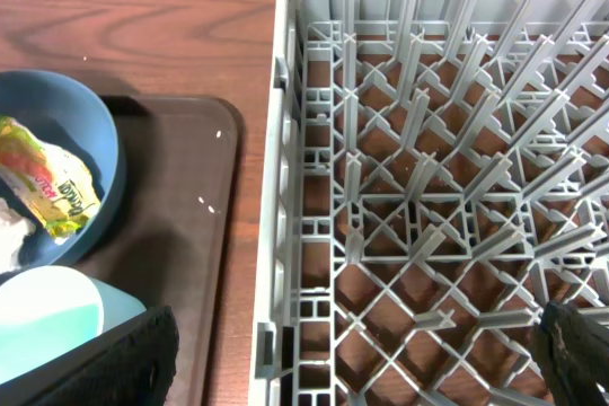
(1) camera to the white tissue wad near column 14, row 227 distance pls
I need it in centimeters.
Solution: 29 cm
(2) What is the lateral distance, with direction, from the gripper tips to the white tissue wad near column 14, row 227 (centimeters)?
Solution: 27 cm left
